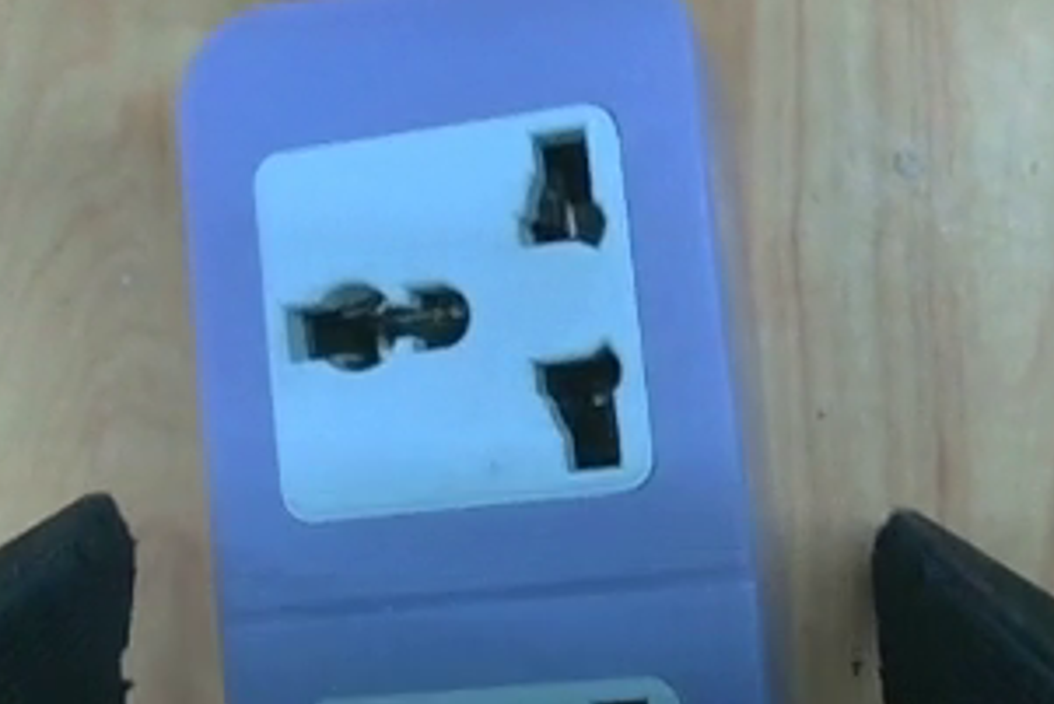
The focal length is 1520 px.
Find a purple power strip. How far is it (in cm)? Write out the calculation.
Location: (463, 12)
Opposite edges: (218, 603), (758, 550)
Size in the image = sqrt((758 - 218)**2 + (603 - 550)**2) = 543 px
Physical size ~ 4.8 cm
Distance from the camera = focal length * physical size / size in the image = 1520 * 4.8 / 543 = 13.4 cm
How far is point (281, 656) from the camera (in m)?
0.135
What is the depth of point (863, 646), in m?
0.154
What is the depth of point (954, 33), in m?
0.156
